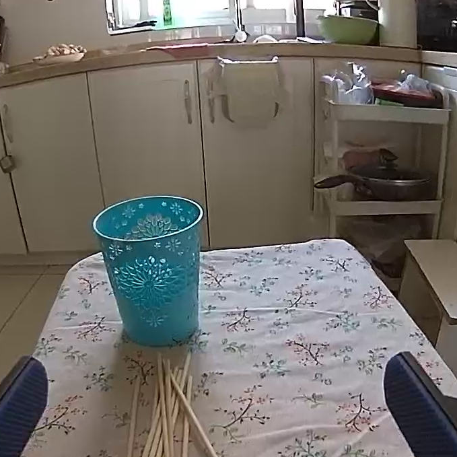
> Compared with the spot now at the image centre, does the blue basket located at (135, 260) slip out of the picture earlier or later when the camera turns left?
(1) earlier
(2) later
2
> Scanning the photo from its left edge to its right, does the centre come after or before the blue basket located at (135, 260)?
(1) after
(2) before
1
